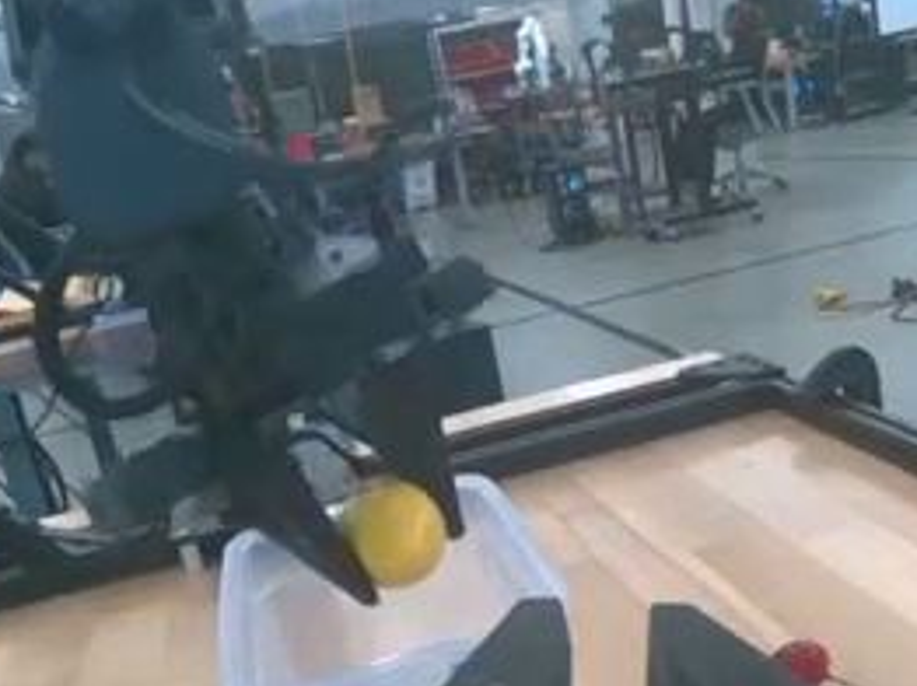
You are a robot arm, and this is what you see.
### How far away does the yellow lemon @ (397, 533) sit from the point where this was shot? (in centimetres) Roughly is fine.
45 cm

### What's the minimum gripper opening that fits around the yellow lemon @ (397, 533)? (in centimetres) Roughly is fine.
3 cm

